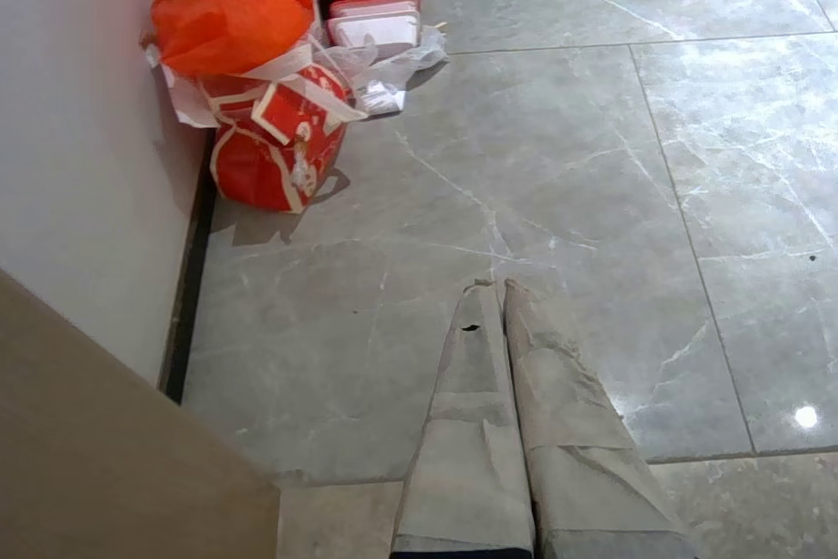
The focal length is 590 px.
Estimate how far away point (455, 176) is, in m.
0.988
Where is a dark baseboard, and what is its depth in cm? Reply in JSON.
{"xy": [174, 371], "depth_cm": 79.7}
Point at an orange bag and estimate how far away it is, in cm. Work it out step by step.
Position in the image: (221, 36)
Opposite edges: (157, 38), (300, 38)
Size in the image = 300 - 157 = 143 px
Physical size: about 18.3 cm
Depth = focal length * physical size / size in the image = 590 * 18.3 / 143 = 75.5 cm
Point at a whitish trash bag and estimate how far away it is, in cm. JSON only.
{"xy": [379, 78], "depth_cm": 105.8}
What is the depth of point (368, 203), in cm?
96.7
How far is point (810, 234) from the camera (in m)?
0.903
